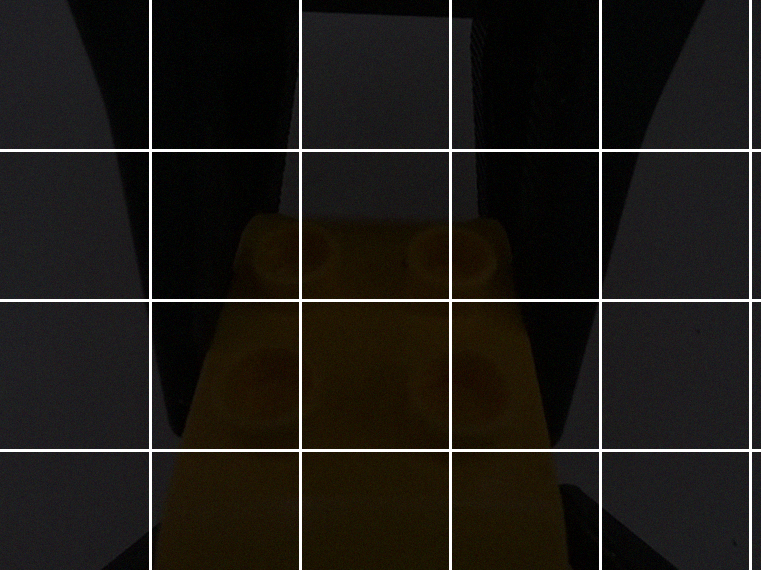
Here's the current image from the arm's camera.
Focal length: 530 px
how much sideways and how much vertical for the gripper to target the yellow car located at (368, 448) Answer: 0.001 meters to the left, 0.042 meters up
